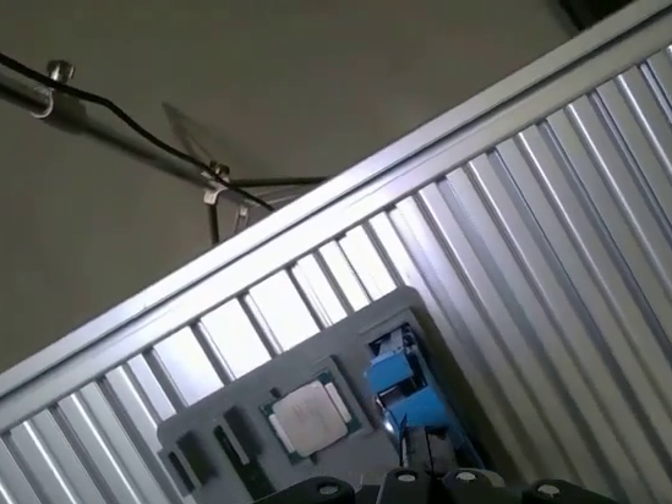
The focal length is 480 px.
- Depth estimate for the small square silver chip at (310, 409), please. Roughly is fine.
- 32 cm
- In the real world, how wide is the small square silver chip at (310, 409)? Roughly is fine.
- 5 cm
